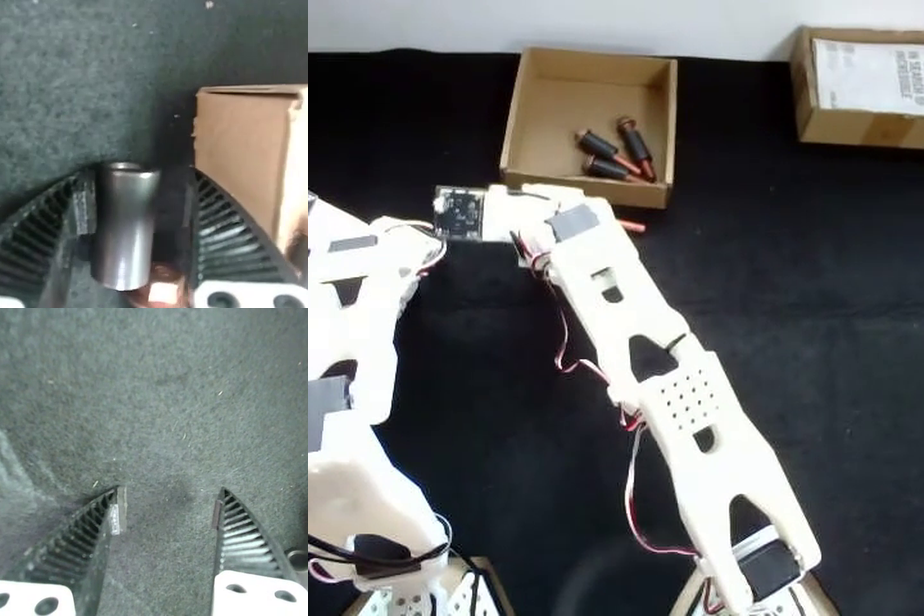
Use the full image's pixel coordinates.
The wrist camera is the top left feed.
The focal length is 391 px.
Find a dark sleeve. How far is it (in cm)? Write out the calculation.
Pixel: (125, 221)
Opposite edges: (97, 223), (153, 230)
Size in pixels = √((153 - 97)² + (230 - 223)²) = 56 px
Real size ≈ 1.8 cm
Distance from the camera = focal length · real size / size in pixels = 391 · 1.8 / 56 = 12.6 cm
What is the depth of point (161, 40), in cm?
13.7
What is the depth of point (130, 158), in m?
0.139
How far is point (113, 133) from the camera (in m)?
0.134
